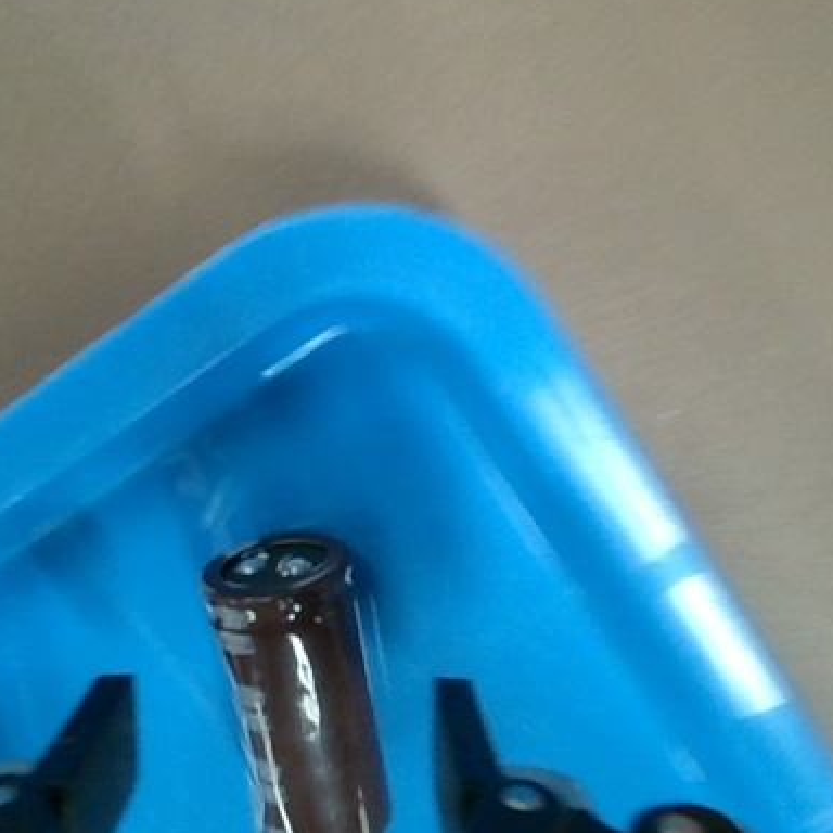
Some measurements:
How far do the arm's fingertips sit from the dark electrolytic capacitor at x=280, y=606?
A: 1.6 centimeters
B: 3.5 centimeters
B: 3.5 centimeters
